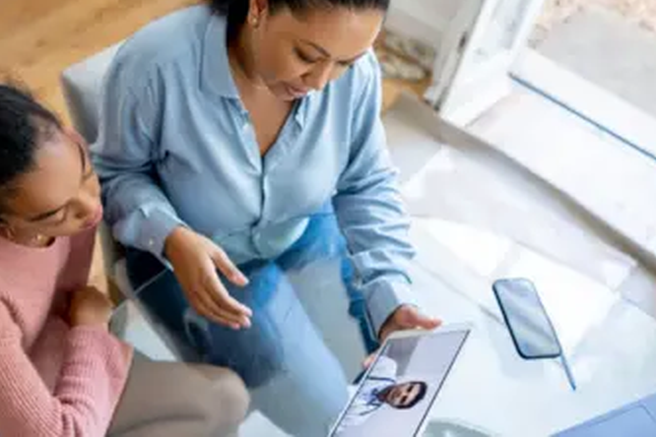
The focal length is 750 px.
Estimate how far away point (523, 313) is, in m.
1.13
